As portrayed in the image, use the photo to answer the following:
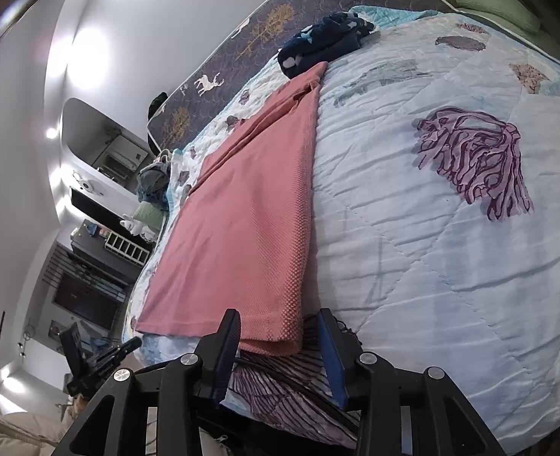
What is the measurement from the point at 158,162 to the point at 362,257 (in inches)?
63.66

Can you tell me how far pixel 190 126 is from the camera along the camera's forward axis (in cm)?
137.2

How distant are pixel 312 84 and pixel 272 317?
318 millimetres

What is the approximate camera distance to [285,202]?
0.176m

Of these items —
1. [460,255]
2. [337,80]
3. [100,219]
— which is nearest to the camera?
[460,255]

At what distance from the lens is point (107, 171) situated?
3149 millimetres

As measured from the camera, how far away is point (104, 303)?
3.683 meters

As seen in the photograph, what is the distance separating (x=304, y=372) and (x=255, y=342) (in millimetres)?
34

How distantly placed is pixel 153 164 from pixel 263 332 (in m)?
1.609

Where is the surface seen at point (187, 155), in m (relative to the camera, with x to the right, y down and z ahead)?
(-0.583, -0.473, 1.360)

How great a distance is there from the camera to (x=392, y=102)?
0.555 ft

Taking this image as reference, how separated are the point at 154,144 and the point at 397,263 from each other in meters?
1.946

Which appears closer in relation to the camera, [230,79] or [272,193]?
[272,193]

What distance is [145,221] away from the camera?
1.399 m

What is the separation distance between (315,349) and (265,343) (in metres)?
0.029

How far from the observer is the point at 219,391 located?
65mm

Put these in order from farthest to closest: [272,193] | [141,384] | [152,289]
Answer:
[152,289] > [272,193] > [141,384]

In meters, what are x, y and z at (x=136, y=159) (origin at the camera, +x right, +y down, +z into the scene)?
(-2.573, -1.305, 3.529)

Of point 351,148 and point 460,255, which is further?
point 351,148

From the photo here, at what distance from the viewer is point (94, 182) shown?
2.579 m

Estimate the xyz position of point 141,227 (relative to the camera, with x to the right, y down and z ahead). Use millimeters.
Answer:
(-2001, -62, 2957)

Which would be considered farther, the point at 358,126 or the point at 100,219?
the point at 100,219

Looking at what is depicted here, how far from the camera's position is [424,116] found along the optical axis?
0.136 m
